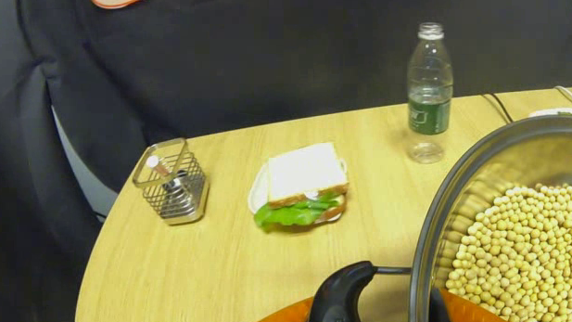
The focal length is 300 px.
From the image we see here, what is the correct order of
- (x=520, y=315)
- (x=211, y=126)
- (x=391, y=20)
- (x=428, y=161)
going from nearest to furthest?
(x=520, y=315) → (x=428, y=161) → (x=391, y=20) → (x=211, y=126)

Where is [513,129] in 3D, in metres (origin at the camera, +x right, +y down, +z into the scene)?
(0.137, -0.022, 0.142)

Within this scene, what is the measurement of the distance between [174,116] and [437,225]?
0.586m

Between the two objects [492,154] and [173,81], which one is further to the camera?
[173,81]

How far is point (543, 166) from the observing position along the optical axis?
0.157 m

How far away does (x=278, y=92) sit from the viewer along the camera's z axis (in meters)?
0.542

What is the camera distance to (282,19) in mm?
457

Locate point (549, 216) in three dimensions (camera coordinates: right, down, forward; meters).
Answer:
(0.185, 0.050, 0.148)

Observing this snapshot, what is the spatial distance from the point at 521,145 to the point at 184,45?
1.801ft

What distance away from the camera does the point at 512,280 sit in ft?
0.423

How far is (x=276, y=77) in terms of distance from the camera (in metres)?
0.524

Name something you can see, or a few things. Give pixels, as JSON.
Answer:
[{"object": "sandwich", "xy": [303, 187]}]

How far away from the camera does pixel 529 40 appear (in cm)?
35.6

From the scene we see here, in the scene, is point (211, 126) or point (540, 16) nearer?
point (540, 16)

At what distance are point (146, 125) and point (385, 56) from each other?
51.8 cm

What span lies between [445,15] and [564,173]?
37.5cm

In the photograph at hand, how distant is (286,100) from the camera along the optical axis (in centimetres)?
55.0

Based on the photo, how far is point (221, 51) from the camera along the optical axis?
508mm
